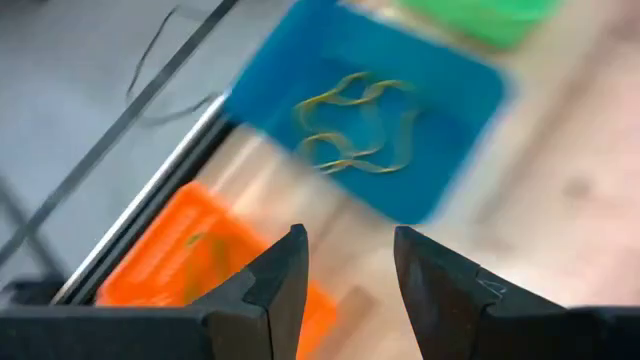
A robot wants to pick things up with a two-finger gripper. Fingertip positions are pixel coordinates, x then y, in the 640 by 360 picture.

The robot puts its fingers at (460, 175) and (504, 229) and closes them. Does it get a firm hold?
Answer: No

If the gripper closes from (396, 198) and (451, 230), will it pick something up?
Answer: No

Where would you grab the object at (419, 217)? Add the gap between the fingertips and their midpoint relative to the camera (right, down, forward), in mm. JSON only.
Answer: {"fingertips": [[419, 198], [441, 230]], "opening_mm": 31, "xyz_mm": [86, 25, 261]}

